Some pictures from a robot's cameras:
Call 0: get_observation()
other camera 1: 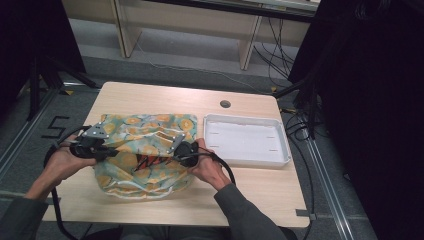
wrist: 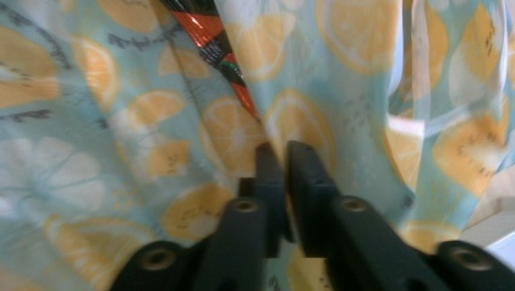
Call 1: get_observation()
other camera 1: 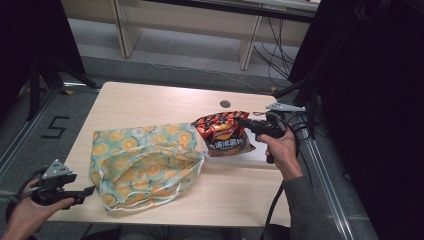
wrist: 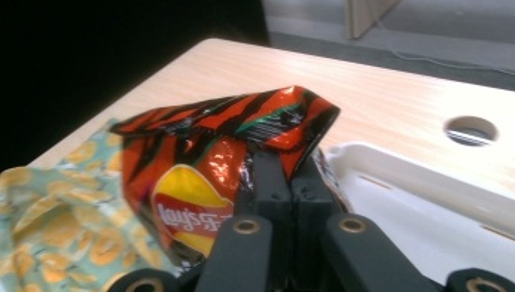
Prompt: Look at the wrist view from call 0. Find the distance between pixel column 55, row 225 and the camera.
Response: around 106 millimeters

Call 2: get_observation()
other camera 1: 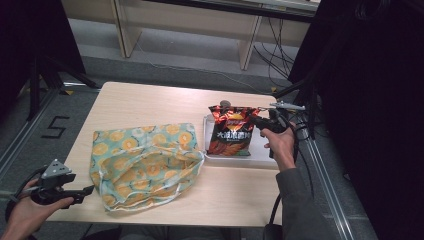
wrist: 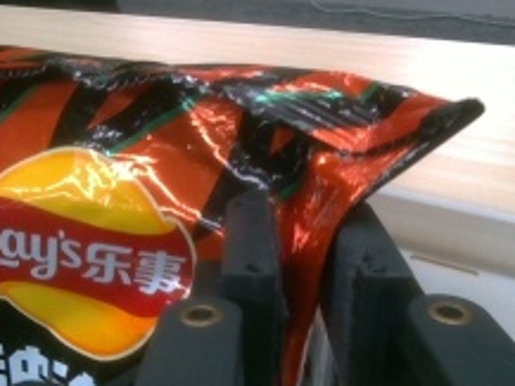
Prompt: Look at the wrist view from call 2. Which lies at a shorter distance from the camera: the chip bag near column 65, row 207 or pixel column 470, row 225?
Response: the chip bag near column 65, row 207

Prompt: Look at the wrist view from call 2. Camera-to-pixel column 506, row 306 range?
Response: around 258 millimeters

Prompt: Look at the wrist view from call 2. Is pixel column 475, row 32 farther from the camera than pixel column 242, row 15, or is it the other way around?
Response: pixel column 242, row 15

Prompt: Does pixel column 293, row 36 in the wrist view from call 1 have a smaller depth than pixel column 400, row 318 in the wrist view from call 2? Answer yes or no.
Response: no

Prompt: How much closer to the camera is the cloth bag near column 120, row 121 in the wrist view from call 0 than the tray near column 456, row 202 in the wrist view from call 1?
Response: 176 millimeters

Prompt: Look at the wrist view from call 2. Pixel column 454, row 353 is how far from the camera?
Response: around 61 millimeters

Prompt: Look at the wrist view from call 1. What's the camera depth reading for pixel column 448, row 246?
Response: around 279 millimeters

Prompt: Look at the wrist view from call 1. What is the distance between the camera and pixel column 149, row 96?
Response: around 583 millimeters

